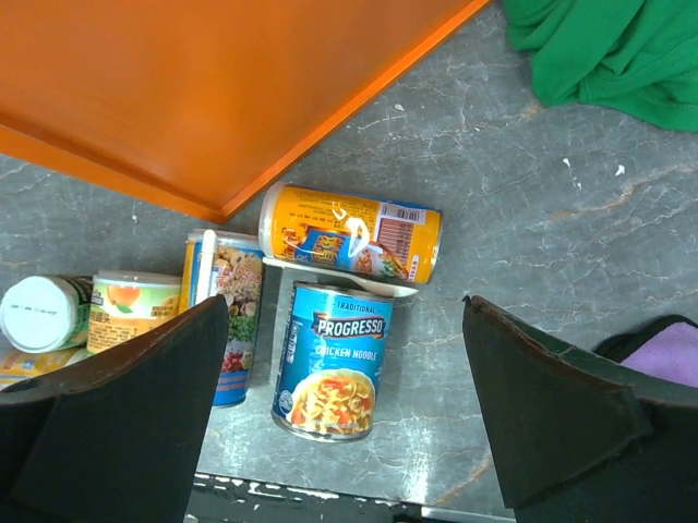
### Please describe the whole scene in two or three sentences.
Several food containers are grouped on a grey, marble-patterned surface, seen from above between two dark gripper fingers. An orange tray-like object fills the upper left, and a green cloth lies in the upper right. Something purple and black is partly visible at the right edge.

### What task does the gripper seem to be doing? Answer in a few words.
Picking up or sorting canned food

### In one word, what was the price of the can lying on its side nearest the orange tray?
Unknown

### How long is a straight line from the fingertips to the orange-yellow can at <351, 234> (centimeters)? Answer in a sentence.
The distance from the fingertips to the orange-yellow can at <351, 234> is 19.1 centimetres.

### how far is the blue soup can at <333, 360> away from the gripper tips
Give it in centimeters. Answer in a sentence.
The distance from the fingertips to the blue soup can at <333, 360> is 17.2 centimetres.

